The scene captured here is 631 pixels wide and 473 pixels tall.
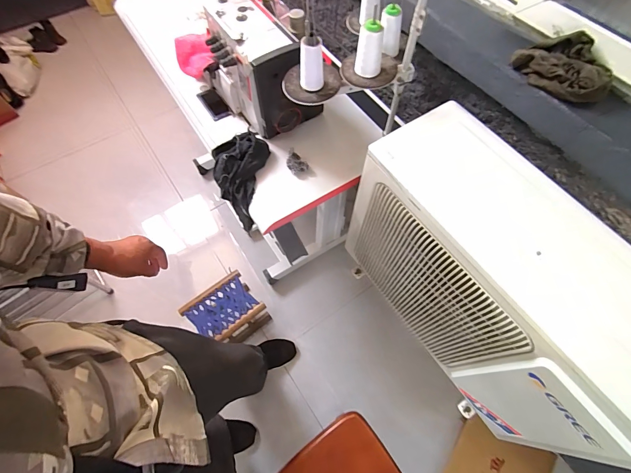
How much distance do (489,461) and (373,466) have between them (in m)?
0.717

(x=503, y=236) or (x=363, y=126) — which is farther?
(x=363, y=126)

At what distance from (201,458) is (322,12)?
4.762 ft

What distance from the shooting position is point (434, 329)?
848 millimetres

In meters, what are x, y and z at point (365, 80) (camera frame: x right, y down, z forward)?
(0.111, -0.348, 0.726)

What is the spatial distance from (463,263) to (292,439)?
3.596ft

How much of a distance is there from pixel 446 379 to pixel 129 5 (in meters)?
1.988

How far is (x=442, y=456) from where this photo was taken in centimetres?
126.1

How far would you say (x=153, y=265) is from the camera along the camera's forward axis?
2.229ft

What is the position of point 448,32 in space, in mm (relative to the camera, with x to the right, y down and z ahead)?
(346, -529, 842)

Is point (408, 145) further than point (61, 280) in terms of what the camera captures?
Yes

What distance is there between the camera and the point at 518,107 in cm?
78.6

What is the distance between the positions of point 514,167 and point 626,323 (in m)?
0.332

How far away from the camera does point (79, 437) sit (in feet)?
1.023

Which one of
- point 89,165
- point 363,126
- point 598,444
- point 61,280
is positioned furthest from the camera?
point 89,165

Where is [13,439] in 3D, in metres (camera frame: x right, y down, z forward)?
(-0.205, 0.138, 0.220)

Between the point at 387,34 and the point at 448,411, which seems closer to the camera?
the point at 387,34

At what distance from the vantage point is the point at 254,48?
0.782m

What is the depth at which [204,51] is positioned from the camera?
3.122ft

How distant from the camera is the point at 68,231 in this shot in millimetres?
484

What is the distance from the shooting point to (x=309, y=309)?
153.0cm

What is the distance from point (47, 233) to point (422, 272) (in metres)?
0.682

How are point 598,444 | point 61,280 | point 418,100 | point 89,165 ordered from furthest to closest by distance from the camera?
point 89,165, point 418,100, point 598,444, point 61,280
